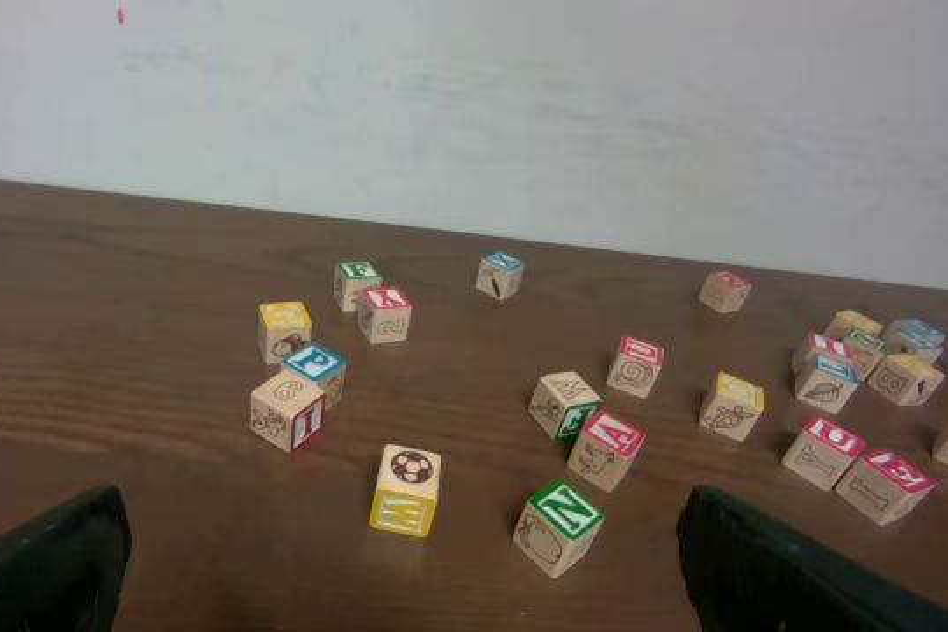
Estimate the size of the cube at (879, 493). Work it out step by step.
Physical span: about 4.0 cm
Opposite edges: (864, 514), (904, 460)
Apparent span = sqrt((904 - 864)^2 + (514 - 460)^2) = 67 px
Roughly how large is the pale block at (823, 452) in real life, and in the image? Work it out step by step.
Physical span: about 4.0 cm
Opposite edges: (806, 478), (840, 427)
Apparent span = sqrt((840 - 806)^2 + (478 - 427)^2) = 61 px
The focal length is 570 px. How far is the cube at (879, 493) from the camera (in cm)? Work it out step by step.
Distance from the camera = focal length * physical span / apparent span = 570 * 4.0 / 67 = 34.0 cm
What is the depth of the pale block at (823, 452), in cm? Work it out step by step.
Distance from the camera = focal length * physical span / apparent span = 570 * 4.0 / 61 = 37.4 cm
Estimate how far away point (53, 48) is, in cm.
51.2
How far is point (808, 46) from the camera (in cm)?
55.1
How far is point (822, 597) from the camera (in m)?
0.062
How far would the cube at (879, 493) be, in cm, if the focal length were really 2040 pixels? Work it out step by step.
Distance from the camera = focal length * physical span / apparent span = 2040 * 4.0 / 67 = 121.8 cm
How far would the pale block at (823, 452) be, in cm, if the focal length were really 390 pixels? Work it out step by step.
Distance from the camera = focal length * physical span / apparent span = 390 * 4.0 / 61 = 25.6 cm
